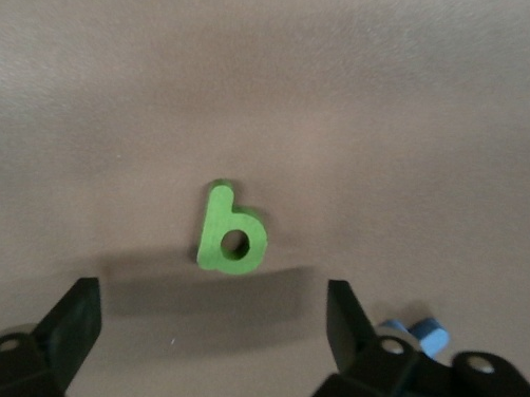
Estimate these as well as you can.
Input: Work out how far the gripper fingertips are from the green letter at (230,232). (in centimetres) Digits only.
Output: 3.4
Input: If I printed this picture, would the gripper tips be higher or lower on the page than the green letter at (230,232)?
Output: lower
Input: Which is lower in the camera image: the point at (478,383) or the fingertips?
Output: the point at (478,383)
